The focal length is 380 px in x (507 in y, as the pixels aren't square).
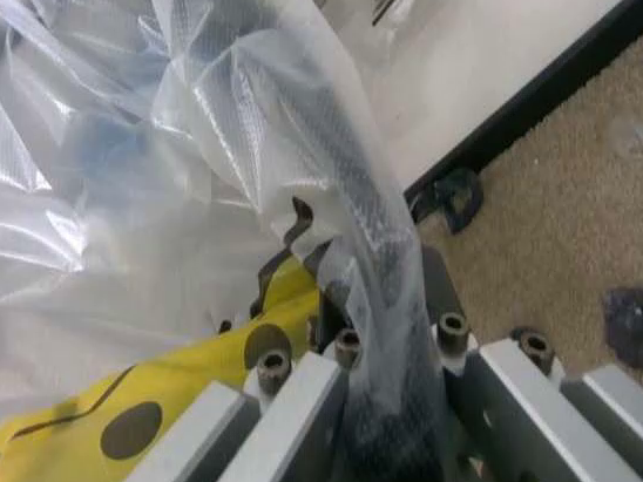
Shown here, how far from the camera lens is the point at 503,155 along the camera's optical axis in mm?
492

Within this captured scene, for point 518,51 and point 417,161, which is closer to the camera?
point 518,51

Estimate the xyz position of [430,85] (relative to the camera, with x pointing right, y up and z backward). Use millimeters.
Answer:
(129, 139, -446)

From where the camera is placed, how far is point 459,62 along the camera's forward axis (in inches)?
17.30

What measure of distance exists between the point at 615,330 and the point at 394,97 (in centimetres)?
28.5

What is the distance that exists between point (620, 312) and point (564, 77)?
0.23m

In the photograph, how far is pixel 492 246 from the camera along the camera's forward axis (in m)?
0.46

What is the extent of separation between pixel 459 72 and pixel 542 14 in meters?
0.10

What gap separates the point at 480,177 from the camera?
0.50 metres

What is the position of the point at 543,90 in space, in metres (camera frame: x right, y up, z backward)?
(0.277, 0.140, -0.462)

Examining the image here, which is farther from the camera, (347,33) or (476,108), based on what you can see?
(476,108)

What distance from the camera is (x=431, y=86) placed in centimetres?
44.8

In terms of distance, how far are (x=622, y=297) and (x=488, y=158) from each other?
0.20 meters

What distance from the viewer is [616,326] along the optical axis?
35.4 centimetres

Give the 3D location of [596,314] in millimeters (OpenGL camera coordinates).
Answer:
(274, -55, -370)

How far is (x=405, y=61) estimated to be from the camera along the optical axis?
417 mm

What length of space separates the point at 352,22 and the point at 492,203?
0.827ft

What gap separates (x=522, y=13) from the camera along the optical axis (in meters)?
0.42

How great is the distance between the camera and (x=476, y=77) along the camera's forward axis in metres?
0.46

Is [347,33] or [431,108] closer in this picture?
[347,33]

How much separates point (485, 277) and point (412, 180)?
14.2 centimetres
